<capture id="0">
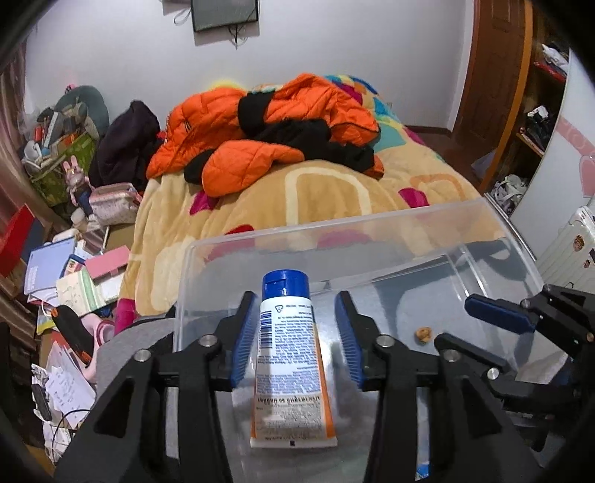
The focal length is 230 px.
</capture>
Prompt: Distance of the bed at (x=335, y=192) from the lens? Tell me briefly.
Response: Roughly 37.3 cm from the viewpoint.

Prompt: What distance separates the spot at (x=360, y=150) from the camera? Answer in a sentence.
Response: The depth is 51.9 cm.

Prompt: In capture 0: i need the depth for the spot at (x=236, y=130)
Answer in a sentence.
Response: I'd say 53.4 cm.

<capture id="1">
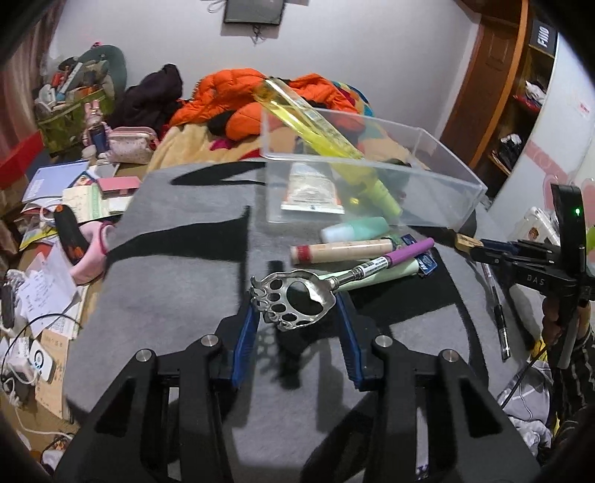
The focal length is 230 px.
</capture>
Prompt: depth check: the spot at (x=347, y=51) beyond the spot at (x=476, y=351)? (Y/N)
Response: Y

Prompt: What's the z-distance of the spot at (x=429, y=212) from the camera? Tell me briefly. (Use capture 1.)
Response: 22.9 cm, roughly.

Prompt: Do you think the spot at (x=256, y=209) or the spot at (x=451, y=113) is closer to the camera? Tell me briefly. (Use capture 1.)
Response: The spot at (x=256, y=209).

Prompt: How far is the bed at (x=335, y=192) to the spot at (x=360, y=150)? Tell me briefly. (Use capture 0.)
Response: Close to 22.5 cm.

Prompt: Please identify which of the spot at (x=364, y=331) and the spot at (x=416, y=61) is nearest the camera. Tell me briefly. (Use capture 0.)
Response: Going with the spot at (x=364, y=331).

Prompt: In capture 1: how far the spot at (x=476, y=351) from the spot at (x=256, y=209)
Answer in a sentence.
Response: That's roughly 25.9 cm.

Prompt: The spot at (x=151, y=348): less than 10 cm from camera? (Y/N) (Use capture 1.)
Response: N

